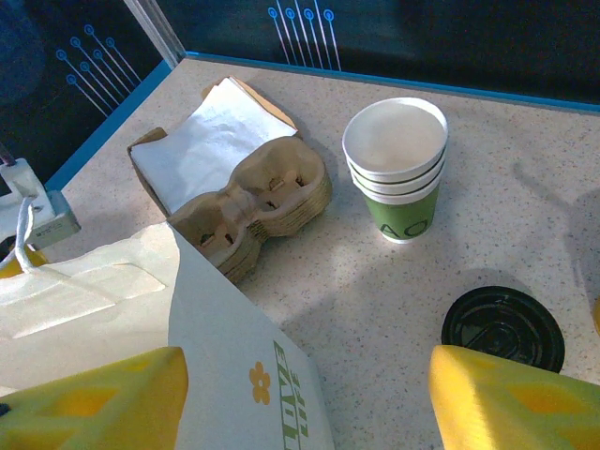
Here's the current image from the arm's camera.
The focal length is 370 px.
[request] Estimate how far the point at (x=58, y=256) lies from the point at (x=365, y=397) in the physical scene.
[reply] Approx. 518 mm
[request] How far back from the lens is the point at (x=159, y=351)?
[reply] Approx. 86 mm
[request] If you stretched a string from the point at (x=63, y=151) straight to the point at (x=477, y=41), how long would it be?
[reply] Approx. 754 mm
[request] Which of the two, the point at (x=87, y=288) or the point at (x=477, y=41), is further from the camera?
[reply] The point at (x=477, y=41)
